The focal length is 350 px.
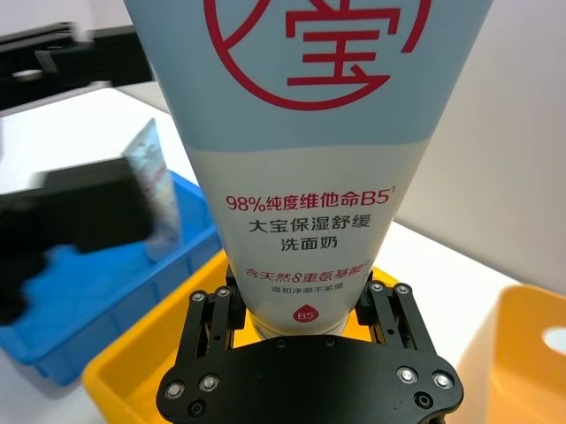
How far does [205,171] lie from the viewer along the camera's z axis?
8.3 centimetres

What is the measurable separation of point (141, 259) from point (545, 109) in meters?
0.47

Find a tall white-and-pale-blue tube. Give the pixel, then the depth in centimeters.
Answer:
(305, 203), 8.6 centimeters

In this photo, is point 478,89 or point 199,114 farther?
point 478,89

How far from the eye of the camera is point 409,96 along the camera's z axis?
0.216ft

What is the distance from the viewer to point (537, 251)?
0.43 meters

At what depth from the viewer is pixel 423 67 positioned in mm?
62

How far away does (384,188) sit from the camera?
3.39 inches

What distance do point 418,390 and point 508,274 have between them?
0.46m

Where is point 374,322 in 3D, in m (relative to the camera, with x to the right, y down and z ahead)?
(0.038, 0.047, 0.147)

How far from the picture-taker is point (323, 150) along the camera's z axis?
73 mm

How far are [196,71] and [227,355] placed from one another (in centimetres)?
9.2

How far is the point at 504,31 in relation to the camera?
0.34 metres

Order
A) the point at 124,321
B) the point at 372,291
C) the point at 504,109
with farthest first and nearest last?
the point at 504,109, the point at 124,321, the point at 372,291

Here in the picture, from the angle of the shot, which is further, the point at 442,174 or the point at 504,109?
the point at 442,174

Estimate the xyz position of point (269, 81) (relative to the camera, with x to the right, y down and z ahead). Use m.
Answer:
(-0.003, -0.023, 0.062)

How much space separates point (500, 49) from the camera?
347 mm

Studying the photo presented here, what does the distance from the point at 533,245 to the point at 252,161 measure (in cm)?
48.4
